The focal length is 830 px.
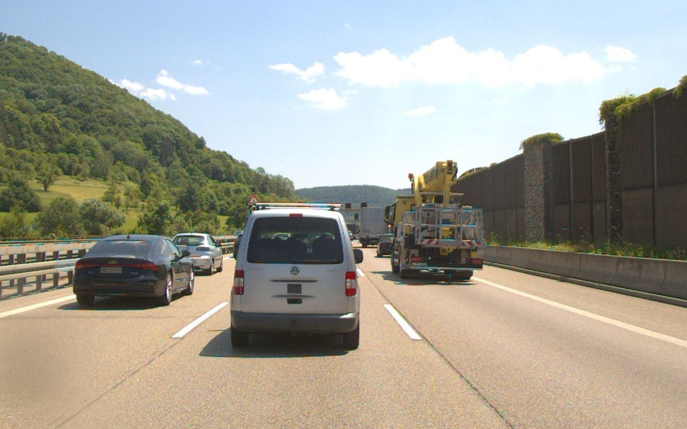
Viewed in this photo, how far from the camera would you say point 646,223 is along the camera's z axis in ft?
90.5

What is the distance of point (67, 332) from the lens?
1255 cm

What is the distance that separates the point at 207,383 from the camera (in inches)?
333

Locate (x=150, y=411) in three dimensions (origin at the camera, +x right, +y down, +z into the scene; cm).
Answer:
(-165, 161, 708)

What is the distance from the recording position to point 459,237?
26846 millimetres

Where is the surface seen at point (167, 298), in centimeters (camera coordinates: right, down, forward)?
(-361, 164, 1696)

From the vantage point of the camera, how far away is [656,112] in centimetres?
2666

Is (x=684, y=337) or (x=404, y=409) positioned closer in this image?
(x=404, y=409)

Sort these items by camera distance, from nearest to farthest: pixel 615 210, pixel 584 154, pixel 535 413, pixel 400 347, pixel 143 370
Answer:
1. pixel 535 413
2. pixel 143 370
3. pixel 400 347
4. pixel 615 210
5. pixel 584 154

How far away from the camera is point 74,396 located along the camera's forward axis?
25.3ft

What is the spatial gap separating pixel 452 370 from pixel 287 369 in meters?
1.85

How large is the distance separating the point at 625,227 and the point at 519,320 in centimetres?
1614

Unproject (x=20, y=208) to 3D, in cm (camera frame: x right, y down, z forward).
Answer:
(-3028, -56, 7800)

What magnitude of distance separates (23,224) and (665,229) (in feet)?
216

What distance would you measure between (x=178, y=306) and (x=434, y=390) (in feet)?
33.0

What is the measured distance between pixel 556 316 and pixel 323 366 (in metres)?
7.63

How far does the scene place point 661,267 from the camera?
21.1m

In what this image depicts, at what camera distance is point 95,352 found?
10.5 metres

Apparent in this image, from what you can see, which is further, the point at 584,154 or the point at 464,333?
the point at 584,154

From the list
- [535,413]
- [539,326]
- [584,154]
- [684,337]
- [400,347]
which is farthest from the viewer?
[584,154]

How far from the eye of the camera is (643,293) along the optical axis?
21.4 metres

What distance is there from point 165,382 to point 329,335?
2686 millimetres

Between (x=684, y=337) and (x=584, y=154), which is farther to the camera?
(x=584, y=154)
